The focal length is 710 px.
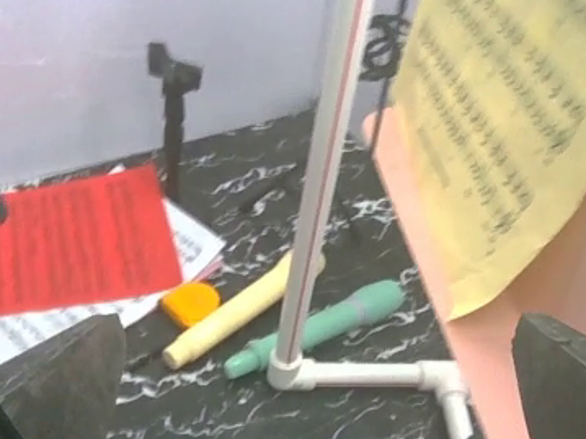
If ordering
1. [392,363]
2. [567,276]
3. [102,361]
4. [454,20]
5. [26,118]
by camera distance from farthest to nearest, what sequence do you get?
[26,118], [392,363], [454,20], [567,276], [102,361]

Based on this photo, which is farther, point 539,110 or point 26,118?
point 26,118

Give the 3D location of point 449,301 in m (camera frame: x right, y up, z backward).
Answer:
(0.067, -0.035, -0.299)

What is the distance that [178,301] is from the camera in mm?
819

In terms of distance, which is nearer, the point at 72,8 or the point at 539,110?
the point at 539,110

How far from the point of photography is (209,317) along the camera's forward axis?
79.9 cm

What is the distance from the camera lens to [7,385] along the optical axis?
10.0 centimetres

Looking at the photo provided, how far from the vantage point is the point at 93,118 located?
1044 millimetres

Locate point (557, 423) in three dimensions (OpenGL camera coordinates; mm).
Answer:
(45, -35, -118)

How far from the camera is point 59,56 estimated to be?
0.95 metres

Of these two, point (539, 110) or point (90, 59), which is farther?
point (90, 59)

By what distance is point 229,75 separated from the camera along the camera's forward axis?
1124 mm

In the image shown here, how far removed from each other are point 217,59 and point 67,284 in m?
0.43

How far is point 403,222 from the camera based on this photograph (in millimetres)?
342

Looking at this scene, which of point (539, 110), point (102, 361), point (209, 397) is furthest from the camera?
point (209, 397)

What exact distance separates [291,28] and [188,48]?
177 mm

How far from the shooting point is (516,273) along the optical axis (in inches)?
10.59

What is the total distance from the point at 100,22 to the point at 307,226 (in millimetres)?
513

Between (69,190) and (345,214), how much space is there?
1.225ft

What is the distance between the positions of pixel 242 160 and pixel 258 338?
1.110 feet

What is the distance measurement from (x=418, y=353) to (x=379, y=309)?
0.07 meters

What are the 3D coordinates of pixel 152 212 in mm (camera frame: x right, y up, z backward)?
(-179, 8, -920)

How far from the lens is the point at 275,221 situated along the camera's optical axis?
0.97m
